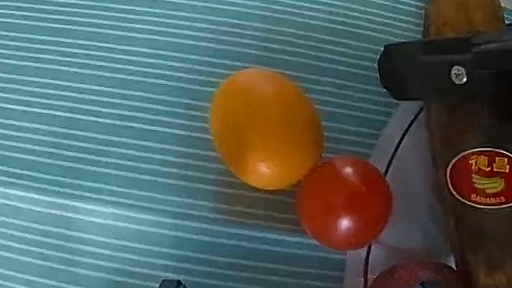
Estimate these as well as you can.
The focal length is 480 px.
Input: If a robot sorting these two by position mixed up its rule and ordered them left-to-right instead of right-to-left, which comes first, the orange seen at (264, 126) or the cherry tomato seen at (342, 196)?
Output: the orange
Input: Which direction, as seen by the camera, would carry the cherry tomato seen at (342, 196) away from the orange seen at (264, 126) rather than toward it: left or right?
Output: right
